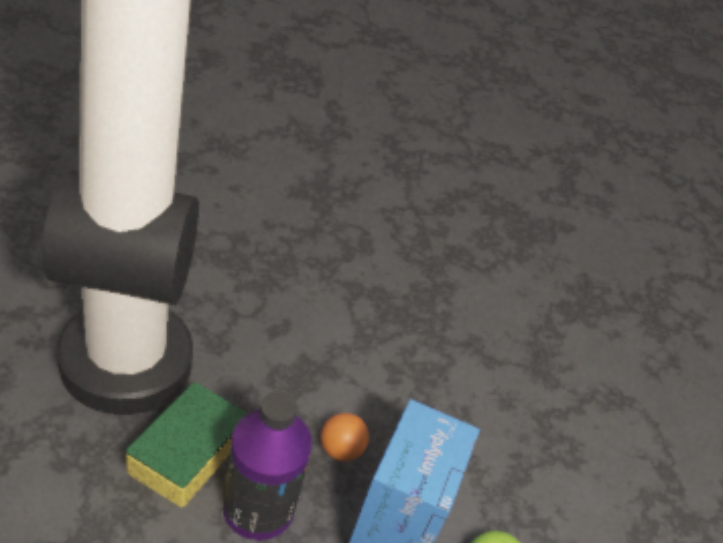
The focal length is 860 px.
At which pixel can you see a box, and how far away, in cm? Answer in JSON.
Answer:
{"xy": [411, 495], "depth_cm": 69.7}

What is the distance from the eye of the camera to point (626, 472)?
0.943m

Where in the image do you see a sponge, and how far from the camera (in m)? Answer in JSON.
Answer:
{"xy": [185, 444], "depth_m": 0.823}

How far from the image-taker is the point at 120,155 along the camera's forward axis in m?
0.706

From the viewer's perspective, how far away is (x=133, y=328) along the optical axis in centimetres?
82.7

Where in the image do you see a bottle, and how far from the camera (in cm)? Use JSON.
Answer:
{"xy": [267, 468], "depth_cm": 72.6}

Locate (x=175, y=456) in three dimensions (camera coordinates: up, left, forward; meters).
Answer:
(-0.174, 0.174, 0.811)

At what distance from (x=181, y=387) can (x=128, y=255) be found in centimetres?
20.7

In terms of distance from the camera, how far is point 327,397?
942 mm

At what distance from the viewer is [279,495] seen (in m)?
0.755

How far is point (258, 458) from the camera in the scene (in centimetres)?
72.5

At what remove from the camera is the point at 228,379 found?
93.5cm

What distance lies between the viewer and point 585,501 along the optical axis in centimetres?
90.6

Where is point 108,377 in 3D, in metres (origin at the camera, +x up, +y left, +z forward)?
(-0.105, 0.250, 0.867)
